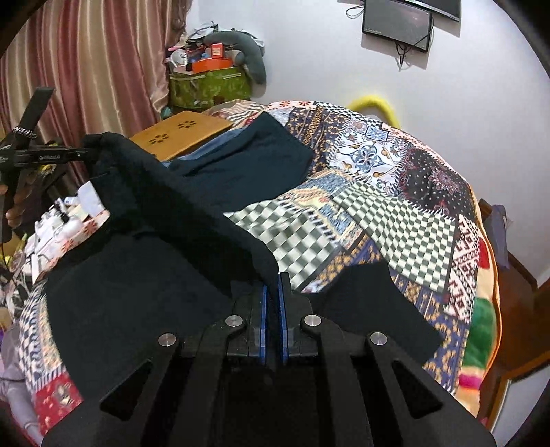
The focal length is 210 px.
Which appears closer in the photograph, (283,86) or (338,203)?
(338,203)

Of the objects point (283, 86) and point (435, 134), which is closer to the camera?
point (435, 134)

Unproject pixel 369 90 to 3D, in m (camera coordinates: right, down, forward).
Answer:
(0.628, -0.854, 1.015)

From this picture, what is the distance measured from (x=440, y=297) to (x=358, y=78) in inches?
51.93

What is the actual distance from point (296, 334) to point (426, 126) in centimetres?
143.4

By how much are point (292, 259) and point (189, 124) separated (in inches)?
28.68

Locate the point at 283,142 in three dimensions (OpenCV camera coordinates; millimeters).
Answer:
(34, -208, 487)

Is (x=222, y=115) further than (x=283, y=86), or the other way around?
(x=283, y=86)

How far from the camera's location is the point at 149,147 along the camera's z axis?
620 mm

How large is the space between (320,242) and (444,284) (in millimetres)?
241

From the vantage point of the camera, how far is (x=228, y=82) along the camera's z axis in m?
1.260

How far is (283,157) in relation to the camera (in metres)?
0.474

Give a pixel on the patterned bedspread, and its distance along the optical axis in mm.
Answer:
(395, 213), 382 mm

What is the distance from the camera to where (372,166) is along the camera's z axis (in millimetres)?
489

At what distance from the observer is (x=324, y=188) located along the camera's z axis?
35.4 centimetres

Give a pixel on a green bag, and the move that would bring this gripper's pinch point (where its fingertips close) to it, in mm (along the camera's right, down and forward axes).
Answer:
[209,86], offset (-407, -1008, 1058)

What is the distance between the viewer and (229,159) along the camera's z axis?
453 millimetres

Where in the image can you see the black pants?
(144, 248)

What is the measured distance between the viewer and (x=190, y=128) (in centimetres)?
70.7

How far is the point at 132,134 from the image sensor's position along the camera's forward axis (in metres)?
1.270
